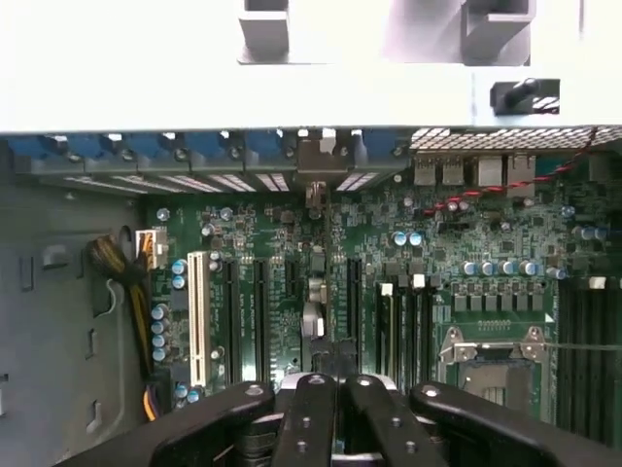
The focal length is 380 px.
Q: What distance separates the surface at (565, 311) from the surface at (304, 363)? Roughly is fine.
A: around 180 mm
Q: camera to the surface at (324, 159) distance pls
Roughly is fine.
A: around 146 mm
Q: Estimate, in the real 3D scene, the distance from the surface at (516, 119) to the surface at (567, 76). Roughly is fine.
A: around 18 mm
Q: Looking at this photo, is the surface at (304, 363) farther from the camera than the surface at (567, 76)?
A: yes
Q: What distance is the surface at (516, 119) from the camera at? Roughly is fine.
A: around 106 mm
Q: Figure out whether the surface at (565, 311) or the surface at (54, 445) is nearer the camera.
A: the surface at (54, 445)
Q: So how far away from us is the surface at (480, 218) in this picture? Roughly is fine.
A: around 256 mm
